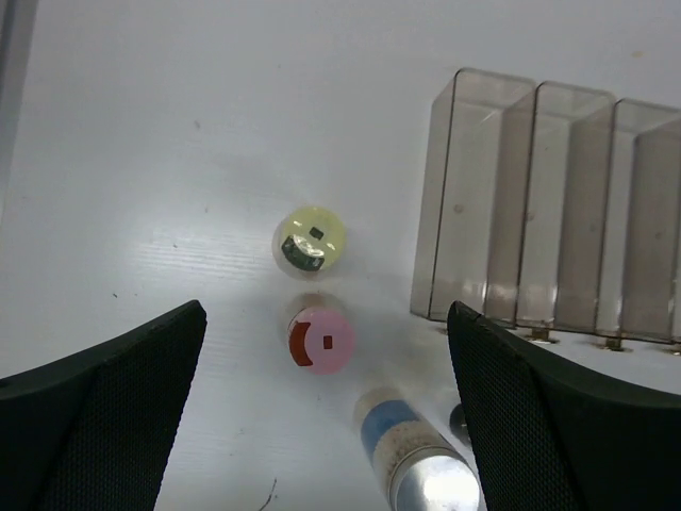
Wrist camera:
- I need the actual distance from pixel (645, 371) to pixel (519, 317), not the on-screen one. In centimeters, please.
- 16.1 cm
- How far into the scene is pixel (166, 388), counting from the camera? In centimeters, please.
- 11.6 cm
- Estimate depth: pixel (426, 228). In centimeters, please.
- 42.1 cm
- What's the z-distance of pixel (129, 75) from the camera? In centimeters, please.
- 38.7 cm
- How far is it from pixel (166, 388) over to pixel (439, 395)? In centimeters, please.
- 35.2 cm
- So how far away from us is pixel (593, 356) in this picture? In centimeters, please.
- 44.4 cm
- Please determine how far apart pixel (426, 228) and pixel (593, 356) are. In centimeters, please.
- 23.0 cm
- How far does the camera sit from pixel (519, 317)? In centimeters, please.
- 43.3 cm
